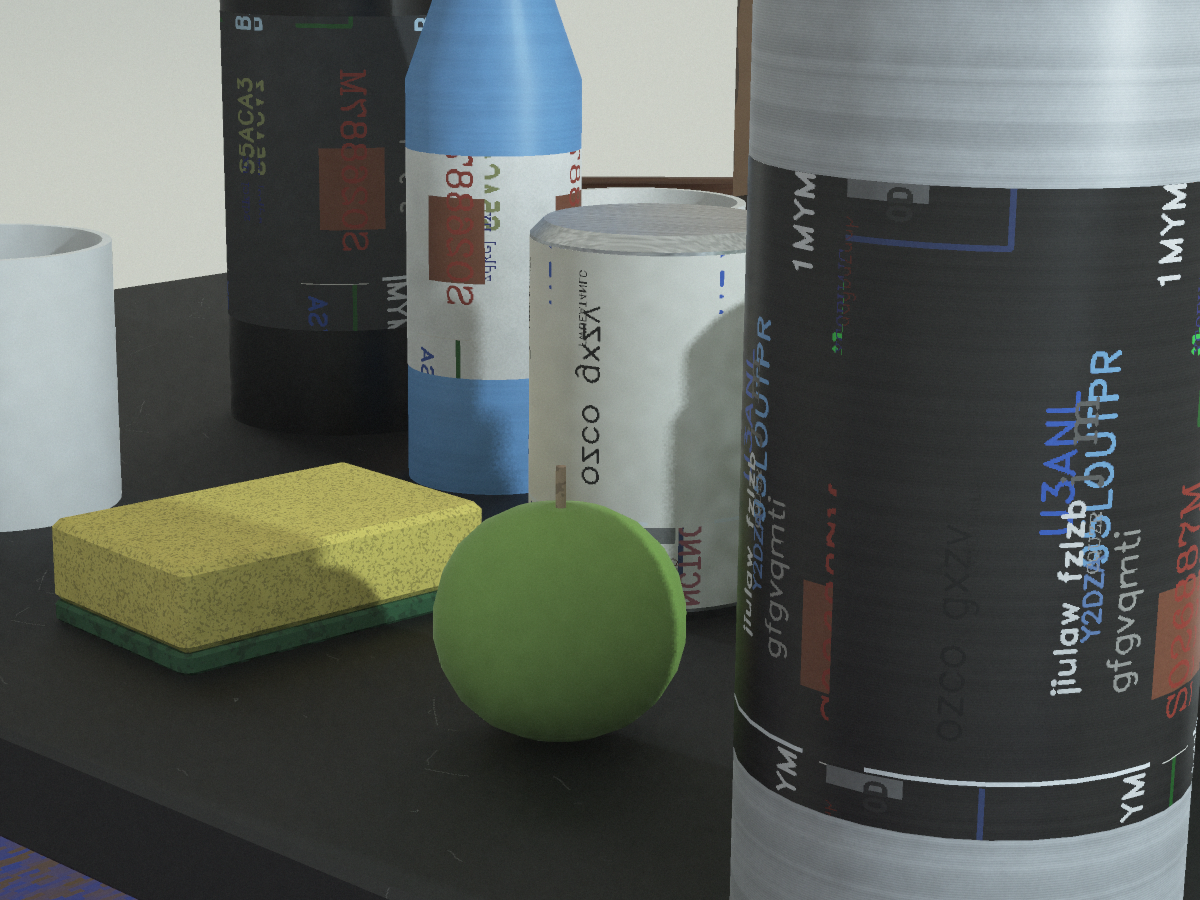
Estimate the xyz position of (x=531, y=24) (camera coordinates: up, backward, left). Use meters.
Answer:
(0.140, -0.764, 0.023)

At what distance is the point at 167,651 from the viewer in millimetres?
611

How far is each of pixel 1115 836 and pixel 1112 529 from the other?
0.058 metres

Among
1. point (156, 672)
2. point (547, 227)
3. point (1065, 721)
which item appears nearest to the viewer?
point (1065, 721)

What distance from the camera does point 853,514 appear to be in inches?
15.90

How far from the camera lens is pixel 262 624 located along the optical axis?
62.0 centimetres

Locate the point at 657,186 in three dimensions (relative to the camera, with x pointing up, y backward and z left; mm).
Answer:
(264, -2322, -58)

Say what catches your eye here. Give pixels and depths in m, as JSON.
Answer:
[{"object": "sponge", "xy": [257, 564], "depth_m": 0.615}, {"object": "can", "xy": [644, 376], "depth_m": 0.635}]

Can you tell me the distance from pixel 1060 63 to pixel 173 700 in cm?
30.8

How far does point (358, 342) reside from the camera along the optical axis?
0.864 m

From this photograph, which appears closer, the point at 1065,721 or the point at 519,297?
the point at 1065,721

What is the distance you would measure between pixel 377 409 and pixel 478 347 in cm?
10.5

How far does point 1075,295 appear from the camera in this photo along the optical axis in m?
0.386

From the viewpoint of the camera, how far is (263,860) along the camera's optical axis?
1.663 feet

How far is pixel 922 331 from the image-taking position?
1.280ft

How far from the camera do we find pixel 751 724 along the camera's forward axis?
435 mm

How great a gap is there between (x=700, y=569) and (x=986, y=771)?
0.249 meters

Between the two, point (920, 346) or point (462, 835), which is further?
point (462, 835)
